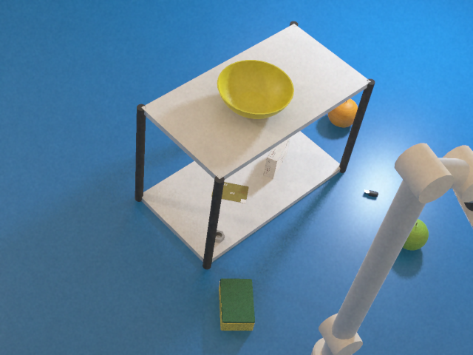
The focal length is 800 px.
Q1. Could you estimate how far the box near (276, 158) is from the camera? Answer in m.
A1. approx. 1.97 m

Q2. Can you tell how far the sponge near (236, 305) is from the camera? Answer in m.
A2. approx. 1.75 m

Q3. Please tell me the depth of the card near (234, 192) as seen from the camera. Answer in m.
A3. approx. 1.98 m

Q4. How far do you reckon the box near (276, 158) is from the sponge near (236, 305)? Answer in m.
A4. approx. 0.41 m

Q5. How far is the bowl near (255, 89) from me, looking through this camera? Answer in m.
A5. approx. 1.77 m

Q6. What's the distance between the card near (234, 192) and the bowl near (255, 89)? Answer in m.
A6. approx. 0.31 m

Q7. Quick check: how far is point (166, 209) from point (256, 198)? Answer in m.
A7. approx. 0.23 m

